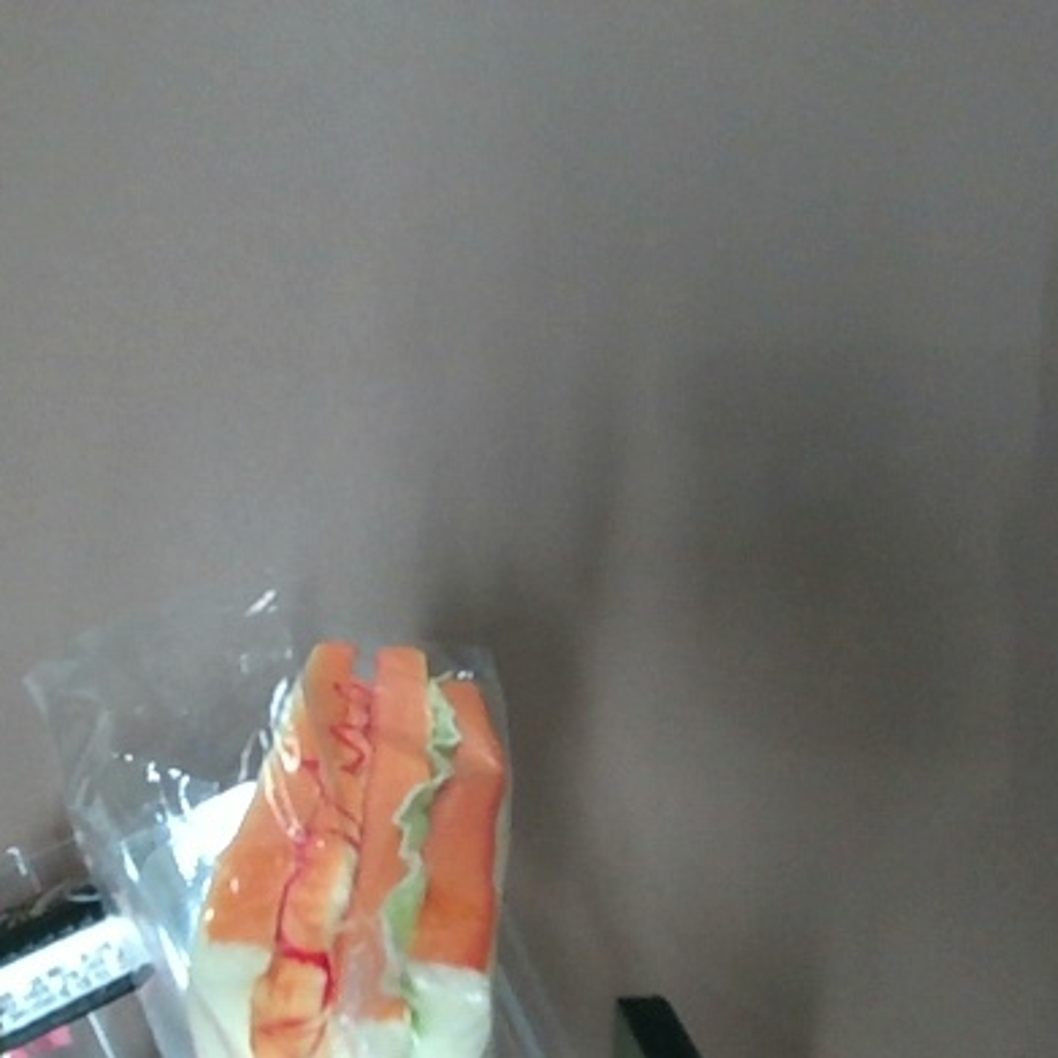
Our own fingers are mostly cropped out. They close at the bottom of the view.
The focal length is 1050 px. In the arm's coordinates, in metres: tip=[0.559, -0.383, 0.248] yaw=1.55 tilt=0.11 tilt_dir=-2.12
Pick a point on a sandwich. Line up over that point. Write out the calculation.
Sandwich: pixel (347, 948)
Spot straight below the gripper: (329, 978)
Offset right in the picture ≈ 0.003 m
Offset up in the picture ≈ 0.005 m
Picture right, in the arm's axes = (cos(yaw), sin(yaw)) = (cos(1.55), sin(1.55)) = (0.021, 1.000)
Picture up, in the arm's axes = (-sin(yaw), cos(yaw)) = (-1.000, 0.021)
Move = offset right × picture right + offset up × picture up = 0.003 × (0.021, 1.000) + 0.005 × (-1.000, 0.021) = (-0.005, 0.003) m
Target = tip + move = (0.559, -0.383) + (-0.005, 0.003) = (0.554, -0.380) m
Length of the move = √((-0.005)² + 0.003²) = 0.006 m
Lined up before the move (within 0.02 m)? 0.006 < 0.02, so yes
